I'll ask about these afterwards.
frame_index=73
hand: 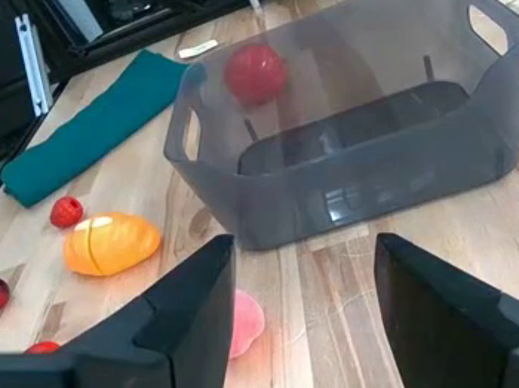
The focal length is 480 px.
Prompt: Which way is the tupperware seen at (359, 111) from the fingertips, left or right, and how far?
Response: 6.2 centimetres to the right

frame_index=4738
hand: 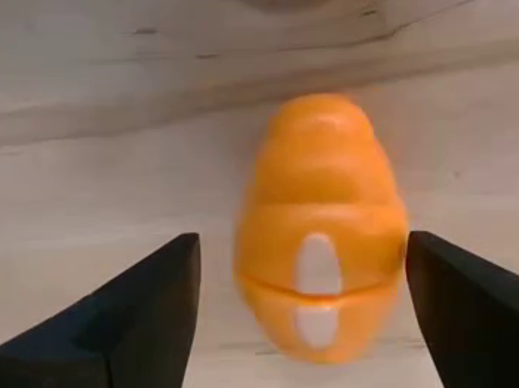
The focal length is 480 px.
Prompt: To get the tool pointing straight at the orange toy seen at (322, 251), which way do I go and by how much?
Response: 0.2 centimetres to the right and 0.3 centimetres up

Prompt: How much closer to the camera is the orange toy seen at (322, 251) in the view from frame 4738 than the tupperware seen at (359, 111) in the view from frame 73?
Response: 27.4 centimetres

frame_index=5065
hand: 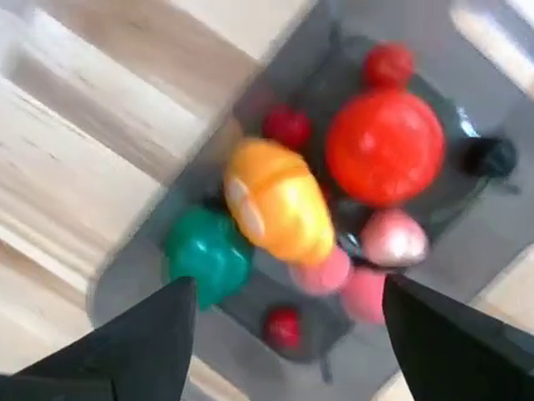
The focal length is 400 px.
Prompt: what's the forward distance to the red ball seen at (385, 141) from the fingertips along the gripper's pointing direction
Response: roughly 8.7 centimetres

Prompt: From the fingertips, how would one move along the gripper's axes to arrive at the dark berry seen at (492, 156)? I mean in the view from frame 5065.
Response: 10.9 centimetres to the right, 1.7 centimetres up and 10.6 centimetres forward

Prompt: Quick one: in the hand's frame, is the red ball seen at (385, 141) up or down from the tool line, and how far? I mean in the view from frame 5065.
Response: 2.7 centimetres up

